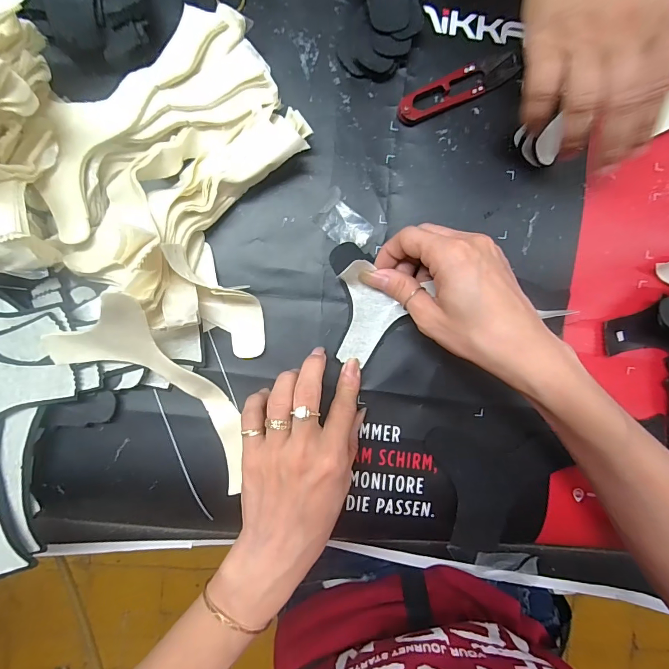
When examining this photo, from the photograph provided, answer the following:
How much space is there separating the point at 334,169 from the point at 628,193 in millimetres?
236

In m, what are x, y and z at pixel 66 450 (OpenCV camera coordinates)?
(-0.200, 0.087, 0.279)

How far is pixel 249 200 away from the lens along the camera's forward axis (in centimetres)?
28.2

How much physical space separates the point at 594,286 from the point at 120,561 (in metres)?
1.170

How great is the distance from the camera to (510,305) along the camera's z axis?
0.748 feet

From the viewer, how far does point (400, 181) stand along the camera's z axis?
29.2cm

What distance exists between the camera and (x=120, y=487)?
283 millimetres

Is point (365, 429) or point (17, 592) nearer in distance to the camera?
point (365, 429)

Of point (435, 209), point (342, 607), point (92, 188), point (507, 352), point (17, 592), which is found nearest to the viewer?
point (507, 352)

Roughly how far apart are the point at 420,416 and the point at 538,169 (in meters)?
0.215

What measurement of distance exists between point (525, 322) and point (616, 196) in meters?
0.168

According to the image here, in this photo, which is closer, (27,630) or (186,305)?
(186,305)

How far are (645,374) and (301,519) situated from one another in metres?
0.299

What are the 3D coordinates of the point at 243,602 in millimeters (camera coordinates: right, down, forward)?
(-57, 167, 235)

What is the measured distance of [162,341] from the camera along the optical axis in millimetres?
271

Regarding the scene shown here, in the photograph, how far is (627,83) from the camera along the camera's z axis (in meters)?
0.214

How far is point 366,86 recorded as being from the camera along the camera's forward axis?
28.6cm

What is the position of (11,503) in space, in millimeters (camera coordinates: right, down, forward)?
(-226, 118, 260)

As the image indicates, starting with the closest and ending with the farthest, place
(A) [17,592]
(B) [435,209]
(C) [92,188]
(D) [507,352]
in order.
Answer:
(D) [507,352] → (C) [92,188] → (B) [435,209] → (A) [17,592]

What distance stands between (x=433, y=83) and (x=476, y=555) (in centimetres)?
43.4

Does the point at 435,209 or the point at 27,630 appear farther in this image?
the point at 27,630

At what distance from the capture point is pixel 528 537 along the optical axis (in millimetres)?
315

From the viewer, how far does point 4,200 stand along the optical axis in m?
0.218
